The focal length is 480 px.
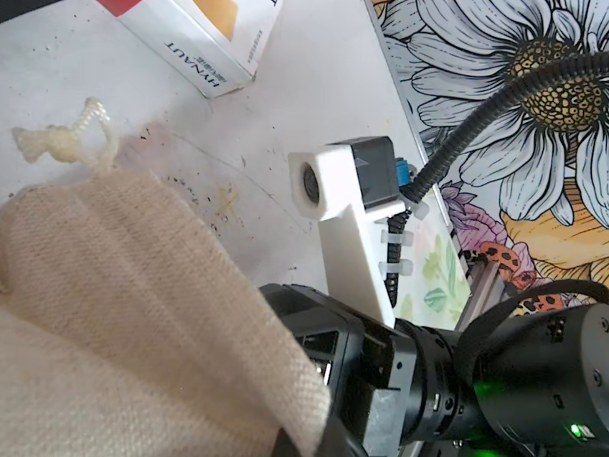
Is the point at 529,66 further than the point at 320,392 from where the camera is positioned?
Yes

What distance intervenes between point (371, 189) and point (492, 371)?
103 mm

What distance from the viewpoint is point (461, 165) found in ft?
2.014

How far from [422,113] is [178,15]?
407 mm

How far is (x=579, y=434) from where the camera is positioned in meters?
0.214

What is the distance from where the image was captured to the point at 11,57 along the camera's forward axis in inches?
9.53

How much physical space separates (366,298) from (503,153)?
0.413 metres

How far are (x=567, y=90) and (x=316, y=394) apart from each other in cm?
51.2

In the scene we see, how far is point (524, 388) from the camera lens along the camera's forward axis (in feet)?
0.749

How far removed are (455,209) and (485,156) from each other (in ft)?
0.299

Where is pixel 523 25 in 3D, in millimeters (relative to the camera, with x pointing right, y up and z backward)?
(228, 199, -481)

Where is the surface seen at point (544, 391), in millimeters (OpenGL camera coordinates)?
(107, -67, -220)

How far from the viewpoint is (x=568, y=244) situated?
59.2 centimetres

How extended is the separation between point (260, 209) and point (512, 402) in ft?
0.662

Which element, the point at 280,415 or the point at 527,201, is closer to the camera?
the point at 280,415

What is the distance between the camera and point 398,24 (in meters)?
0.556

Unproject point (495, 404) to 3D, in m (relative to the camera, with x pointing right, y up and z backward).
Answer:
(0.094, -0.079, -0.243)

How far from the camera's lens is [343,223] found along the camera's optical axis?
231 mm

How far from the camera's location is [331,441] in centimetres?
9.0

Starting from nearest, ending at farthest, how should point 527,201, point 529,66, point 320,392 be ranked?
point 320,392
point 529,66
point 527,201

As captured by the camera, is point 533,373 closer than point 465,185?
Yes

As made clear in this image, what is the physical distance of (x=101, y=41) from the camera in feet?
0.905

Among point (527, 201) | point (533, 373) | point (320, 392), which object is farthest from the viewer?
point (527, 201)
